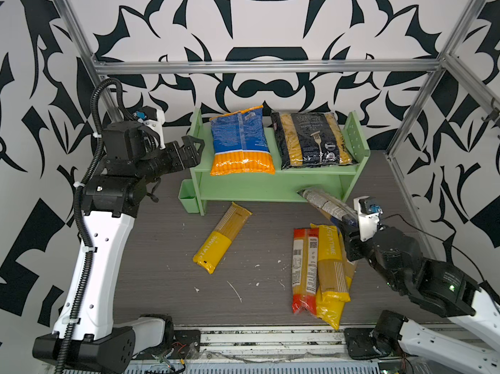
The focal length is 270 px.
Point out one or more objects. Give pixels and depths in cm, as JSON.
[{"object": "black penne pasta bag", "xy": [312, 139], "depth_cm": 80.2}, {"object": "white cable duct", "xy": [252, 372], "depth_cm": 71.3}, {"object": "small green bin", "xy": [187, 194], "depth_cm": 105.3}]
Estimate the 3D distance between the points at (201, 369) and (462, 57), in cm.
122.6
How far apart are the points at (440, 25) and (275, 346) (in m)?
1.102
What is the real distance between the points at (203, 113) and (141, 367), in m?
0.865
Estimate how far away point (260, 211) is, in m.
1.036
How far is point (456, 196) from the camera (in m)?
0.891
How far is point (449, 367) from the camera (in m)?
0.568
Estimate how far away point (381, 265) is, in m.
0.497
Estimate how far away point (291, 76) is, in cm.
100.4
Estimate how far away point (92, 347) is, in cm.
35.9
